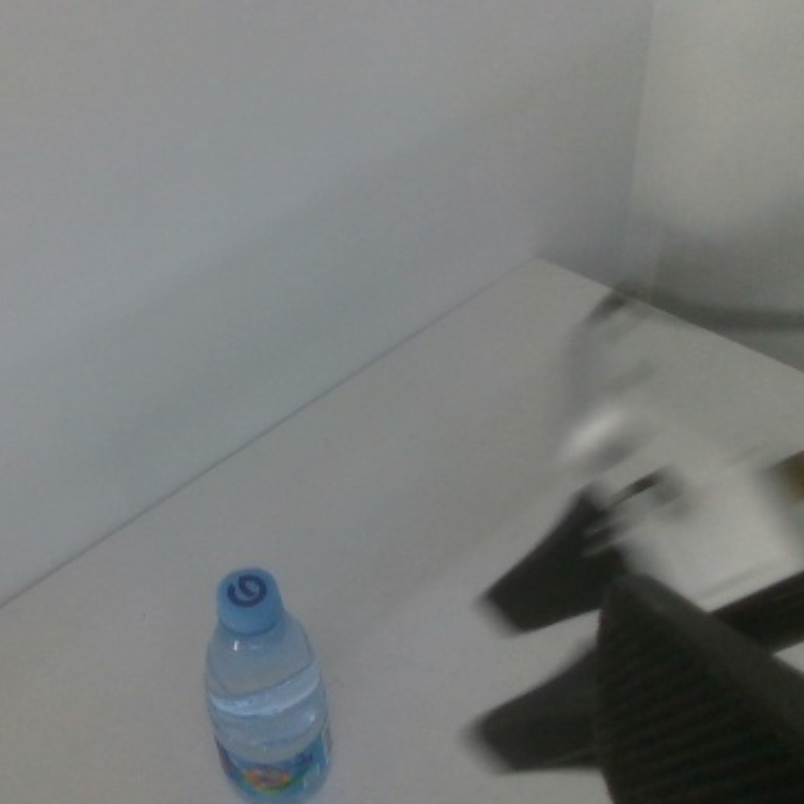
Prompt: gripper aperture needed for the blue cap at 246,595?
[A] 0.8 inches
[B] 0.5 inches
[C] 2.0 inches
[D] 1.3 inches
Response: D

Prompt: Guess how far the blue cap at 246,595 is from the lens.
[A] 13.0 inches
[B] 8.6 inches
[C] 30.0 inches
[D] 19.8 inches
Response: D

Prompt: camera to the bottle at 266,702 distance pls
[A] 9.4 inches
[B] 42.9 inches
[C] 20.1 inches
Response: C

